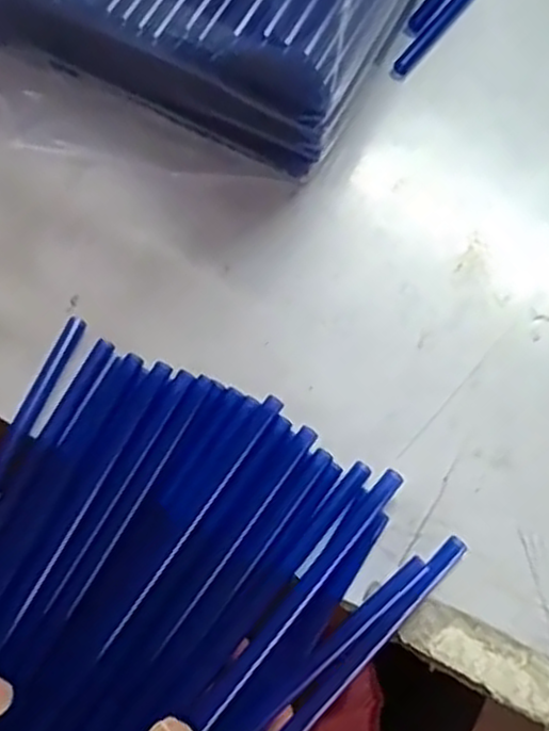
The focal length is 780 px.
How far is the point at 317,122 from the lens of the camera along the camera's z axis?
0.336 metres

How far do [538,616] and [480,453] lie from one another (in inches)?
2.79

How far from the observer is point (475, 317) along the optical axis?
371mm

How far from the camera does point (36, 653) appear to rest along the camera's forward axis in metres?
0.306

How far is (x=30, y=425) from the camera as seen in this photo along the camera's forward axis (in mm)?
339

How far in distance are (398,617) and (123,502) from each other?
121 millimetres

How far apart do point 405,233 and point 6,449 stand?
0.689 ft

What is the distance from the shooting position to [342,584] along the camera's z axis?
12.89 inches

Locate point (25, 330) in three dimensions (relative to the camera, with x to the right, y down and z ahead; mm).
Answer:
(-116, -16, 367)

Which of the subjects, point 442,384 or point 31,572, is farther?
point 442,384

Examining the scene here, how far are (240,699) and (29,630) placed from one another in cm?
8.5

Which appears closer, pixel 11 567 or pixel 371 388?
pixel 11 567

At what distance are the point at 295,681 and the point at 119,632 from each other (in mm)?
71

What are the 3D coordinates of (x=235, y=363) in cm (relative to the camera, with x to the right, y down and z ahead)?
(-1.8, -0.1, 36.2)

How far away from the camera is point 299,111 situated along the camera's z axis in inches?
13.11

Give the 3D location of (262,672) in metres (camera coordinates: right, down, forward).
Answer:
(-0.004, 0.118, 0.307)

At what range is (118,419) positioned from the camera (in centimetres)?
33.8

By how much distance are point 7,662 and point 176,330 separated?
15.3 centimetres

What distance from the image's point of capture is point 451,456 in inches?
13.79

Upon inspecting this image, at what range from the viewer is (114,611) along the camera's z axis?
314 mm
